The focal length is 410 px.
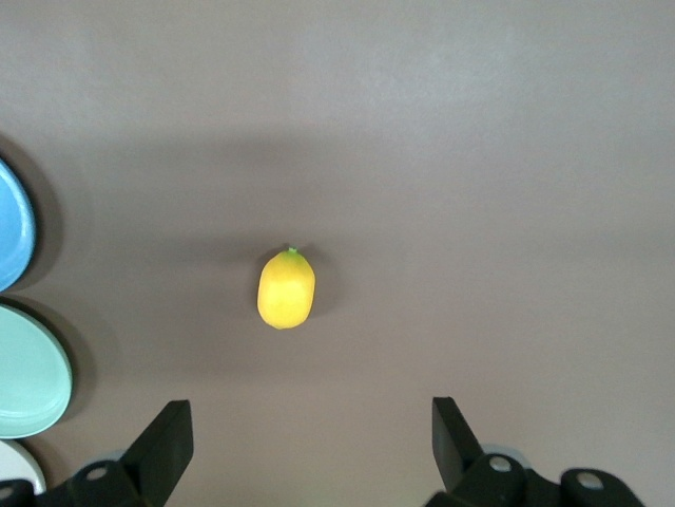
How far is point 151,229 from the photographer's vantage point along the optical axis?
1.512 ft

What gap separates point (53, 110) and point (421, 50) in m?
0.38

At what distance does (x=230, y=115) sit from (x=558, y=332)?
1.485ft

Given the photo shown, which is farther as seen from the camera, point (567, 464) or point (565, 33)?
point (567, 464)

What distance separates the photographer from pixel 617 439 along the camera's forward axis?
542mm

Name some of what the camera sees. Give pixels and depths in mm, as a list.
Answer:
- lemon [286, 290]: 417 mm
- blue plate [11, 222]: 447 mm

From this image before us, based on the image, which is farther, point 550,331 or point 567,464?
point 567,464

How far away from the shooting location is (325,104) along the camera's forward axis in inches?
16.32

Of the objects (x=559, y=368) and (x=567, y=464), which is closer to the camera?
(x=559, y=368)

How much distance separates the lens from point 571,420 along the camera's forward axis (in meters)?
0.53

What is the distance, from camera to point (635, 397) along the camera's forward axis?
521 millimetres

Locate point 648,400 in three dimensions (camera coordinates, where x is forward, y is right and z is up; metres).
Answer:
(0.521, 0.397, -0.188)

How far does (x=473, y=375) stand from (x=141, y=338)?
41.8 cm

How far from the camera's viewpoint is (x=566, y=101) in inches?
16.10

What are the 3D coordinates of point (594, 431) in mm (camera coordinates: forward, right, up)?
(538, 339, -235)

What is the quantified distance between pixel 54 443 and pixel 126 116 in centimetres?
46.1

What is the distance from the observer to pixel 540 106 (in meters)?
0.41

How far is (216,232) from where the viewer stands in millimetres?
460
